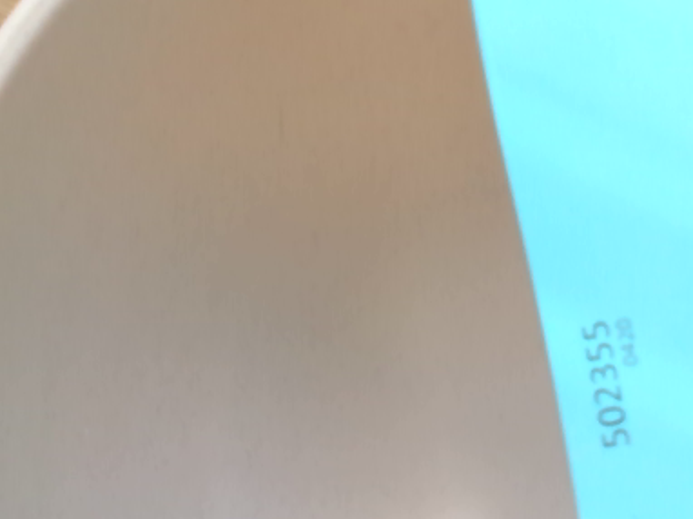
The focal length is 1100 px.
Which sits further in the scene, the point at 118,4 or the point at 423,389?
the point at 423,389

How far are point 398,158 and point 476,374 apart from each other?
4.5 cm

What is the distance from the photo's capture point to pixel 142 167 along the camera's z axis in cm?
16.5

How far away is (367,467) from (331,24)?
0.276ft

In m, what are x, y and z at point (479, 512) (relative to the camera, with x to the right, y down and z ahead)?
(0.026, 0.048, 0.210)

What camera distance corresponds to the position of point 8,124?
5.30 inches

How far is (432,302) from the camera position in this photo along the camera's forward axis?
0.21m

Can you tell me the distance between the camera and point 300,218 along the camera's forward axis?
7.67 inches

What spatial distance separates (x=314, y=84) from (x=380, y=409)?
0.07 meters

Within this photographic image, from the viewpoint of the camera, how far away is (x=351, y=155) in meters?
0.19

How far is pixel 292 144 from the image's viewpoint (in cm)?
18.6

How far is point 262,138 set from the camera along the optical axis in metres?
0.18

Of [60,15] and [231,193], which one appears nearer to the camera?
[60,15]

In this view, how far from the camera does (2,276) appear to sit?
0.14m

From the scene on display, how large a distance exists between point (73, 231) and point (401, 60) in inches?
2.46

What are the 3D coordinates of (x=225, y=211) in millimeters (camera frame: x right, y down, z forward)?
(-20, -8, 184)

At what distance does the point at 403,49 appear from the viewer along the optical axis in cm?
18.3

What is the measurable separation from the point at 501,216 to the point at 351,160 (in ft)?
0.11

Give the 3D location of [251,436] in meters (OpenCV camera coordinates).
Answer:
(-0.017, 0.032, 0.197)

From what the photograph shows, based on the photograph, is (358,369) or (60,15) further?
(358,369)

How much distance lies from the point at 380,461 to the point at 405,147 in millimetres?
59
